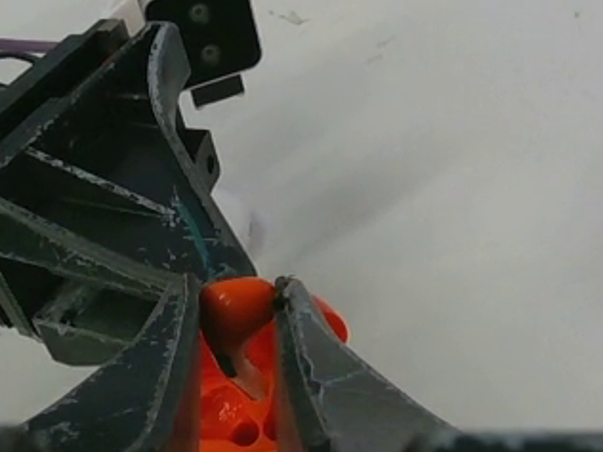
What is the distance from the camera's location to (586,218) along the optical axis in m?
0.374

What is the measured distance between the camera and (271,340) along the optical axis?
0.143m

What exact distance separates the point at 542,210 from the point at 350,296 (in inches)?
4.15

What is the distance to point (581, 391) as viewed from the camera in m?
0.329

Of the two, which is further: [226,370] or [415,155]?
[415,155]

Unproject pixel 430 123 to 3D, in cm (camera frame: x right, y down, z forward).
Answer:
(7.1, -5.8, 42.0)

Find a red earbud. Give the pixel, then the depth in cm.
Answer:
(243,311), 13.7 cm

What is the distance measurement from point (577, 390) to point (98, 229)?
23.0cm

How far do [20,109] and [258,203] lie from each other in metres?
0.200

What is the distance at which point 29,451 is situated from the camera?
3.5cm

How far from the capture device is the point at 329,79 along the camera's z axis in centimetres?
45.1

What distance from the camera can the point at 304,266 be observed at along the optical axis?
38.3 centimetres

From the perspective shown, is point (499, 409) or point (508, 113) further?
point (508, 113)

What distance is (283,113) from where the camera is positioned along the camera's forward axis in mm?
442

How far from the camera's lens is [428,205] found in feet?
1.285

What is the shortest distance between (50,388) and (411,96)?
0.254m

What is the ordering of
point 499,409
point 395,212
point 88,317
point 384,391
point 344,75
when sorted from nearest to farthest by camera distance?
point 384,391
point 88,317
point 499,409
point 395,212
point 344,75

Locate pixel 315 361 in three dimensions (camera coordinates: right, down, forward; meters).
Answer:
(0.002, 0.018, 0.100)
